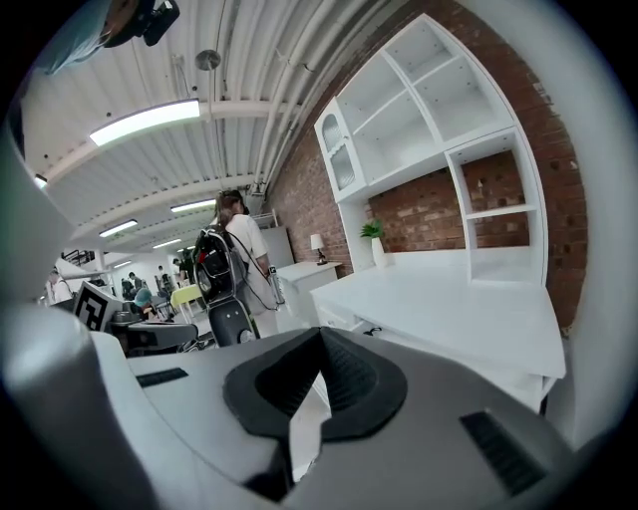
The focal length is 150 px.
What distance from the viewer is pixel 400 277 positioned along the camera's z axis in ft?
2.418

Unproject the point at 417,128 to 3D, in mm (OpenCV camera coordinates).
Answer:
(527, -685, 600)

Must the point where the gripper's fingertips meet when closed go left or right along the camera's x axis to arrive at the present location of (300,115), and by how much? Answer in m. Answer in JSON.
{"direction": "left", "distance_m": 0.229}

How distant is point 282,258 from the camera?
9.382 feet

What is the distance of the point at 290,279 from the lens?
58.92 inches

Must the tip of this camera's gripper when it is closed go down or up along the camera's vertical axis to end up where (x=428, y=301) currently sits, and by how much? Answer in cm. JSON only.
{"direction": "down", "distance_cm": 11.5}

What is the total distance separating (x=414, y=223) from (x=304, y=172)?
5.219ft

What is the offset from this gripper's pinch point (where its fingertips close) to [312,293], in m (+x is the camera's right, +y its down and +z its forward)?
(-0.043, 0.184, 0.769)

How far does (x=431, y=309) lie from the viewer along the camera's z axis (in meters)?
0.403

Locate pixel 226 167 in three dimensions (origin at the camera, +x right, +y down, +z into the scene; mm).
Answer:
(-1909, -1741, 2522)

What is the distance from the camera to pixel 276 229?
111.21 inches

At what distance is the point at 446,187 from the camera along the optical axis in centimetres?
64.6

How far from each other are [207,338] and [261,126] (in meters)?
3.132

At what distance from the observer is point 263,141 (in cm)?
167.5

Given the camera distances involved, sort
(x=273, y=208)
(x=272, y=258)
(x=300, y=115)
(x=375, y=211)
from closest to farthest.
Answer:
(x=375, y=211) → (x=300, y=115) → (x=272, y=258) → (x=273, y=208)

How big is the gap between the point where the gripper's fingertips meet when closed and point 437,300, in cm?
53.5

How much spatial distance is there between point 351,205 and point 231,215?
83.3 centimetres

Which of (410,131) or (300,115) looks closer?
(410,131)

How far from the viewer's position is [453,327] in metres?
0.298

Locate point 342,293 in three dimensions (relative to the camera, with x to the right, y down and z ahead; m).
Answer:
(0.110, 0.205, 0.756)

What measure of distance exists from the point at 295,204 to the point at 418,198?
1.952 m

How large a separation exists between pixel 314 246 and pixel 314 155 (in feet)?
3.603

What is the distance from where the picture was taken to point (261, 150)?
1.853 m

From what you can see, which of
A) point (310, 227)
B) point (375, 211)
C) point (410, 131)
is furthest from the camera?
point (310, 227)

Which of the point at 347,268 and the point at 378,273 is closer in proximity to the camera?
the point at 378,273

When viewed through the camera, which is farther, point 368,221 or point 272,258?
point 272,258

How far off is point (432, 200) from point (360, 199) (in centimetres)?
49.7
